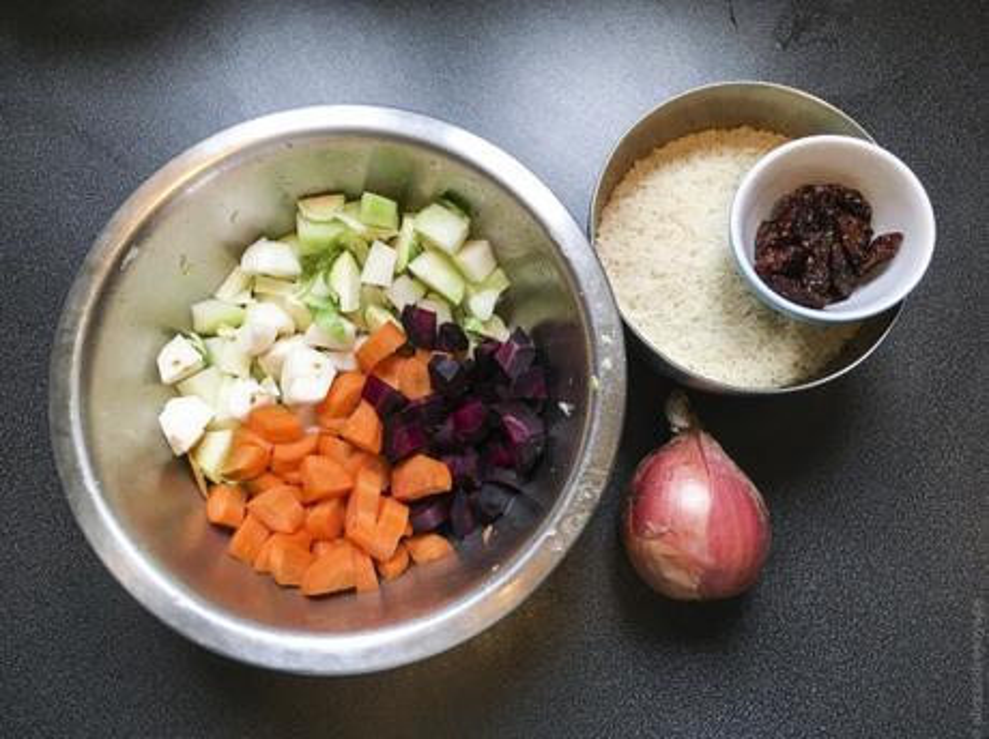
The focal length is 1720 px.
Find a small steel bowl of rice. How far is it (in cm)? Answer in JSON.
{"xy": [695, 243], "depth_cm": 77.7}
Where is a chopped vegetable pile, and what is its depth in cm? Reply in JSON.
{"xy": [355, 396], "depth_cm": 74.4}
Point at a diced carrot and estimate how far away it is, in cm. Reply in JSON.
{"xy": [362, 510], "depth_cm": 73.3}
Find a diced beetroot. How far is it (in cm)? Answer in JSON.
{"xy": [523, 432], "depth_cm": 73.6}
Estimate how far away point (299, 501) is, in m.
0.741
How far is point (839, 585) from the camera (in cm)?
80.4
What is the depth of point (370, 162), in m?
0.740
